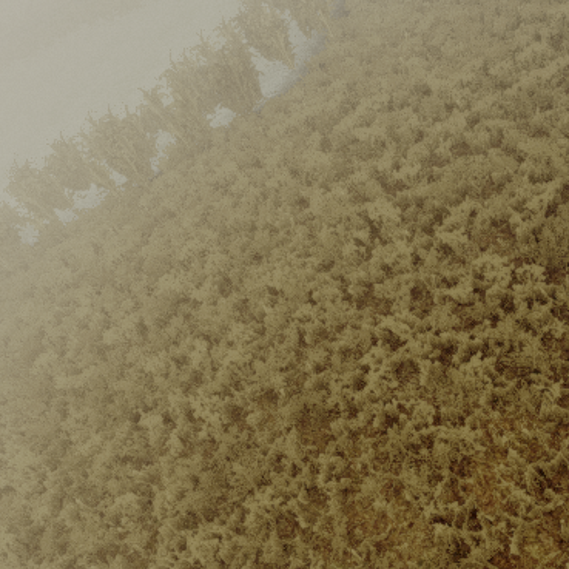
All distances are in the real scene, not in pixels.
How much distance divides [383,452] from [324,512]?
116 centimetres

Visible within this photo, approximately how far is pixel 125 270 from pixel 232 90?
6665mm

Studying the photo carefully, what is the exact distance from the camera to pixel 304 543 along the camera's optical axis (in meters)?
6.46

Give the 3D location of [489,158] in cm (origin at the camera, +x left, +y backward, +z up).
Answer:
(-397, -952, 247)

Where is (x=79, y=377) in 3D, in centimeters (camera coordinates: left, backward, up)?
(424, -1023, -189)

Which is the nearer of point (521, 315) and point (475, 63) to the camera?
point (521, 315)

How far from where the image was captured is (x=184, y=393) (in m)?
9.16

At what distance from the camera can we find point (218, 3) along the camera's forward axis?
24956mm

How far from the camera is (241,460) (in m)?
7.57

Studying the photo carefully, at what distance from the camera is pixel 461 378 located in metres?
6.97

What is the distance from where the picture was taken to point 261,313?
9672mm

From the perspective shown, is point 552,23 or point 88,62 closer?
point 552,23

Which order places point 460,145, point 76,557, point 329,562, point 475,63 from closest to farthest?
point 329,562
point 76,557
point 460,145
point 475,63

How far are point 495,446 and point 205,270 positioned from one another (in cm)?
643

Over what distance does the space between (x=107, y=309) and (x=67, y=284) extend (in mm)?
3069

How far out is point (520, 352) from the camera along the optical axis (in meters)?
7.21

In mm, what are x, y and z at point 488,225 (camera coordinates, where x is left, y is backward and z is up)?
(-3516, -8553, 1034)

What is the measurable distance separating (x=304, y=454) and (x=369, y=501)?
115 centimetres

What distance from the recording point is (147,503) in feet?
27.6

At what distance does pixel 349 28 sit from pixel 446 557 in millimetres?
14746

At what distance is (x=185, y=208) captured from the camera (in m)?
13.4

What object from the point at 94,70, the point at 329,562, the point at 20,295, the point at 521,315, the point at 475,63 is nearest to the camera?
the point at 329,562

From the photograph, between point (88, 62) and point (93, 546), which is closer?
point (93, 546)
